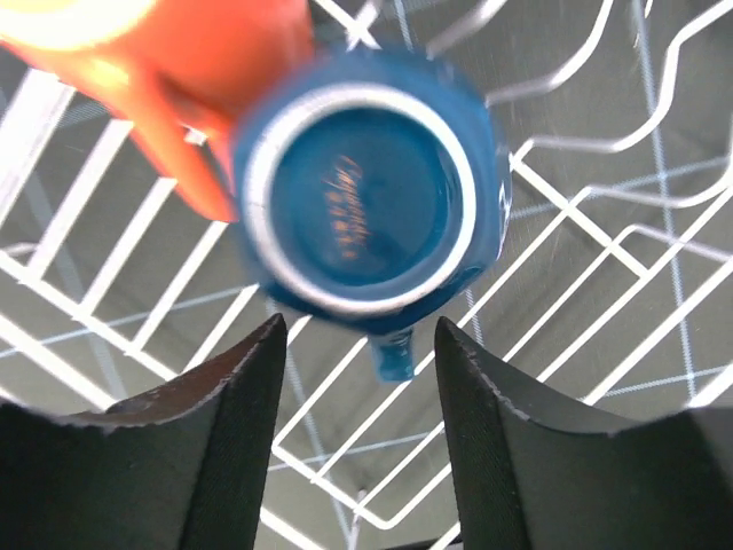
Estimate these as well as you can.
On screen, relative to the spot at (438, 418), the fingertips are higher.
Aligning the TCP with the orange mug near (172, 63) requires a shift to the left.
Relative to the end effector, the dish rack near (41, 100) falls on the left.
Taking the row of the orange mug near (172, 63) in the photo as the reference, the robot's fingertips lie below it.
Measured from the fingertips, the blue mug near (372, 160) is 0.07 meters away.
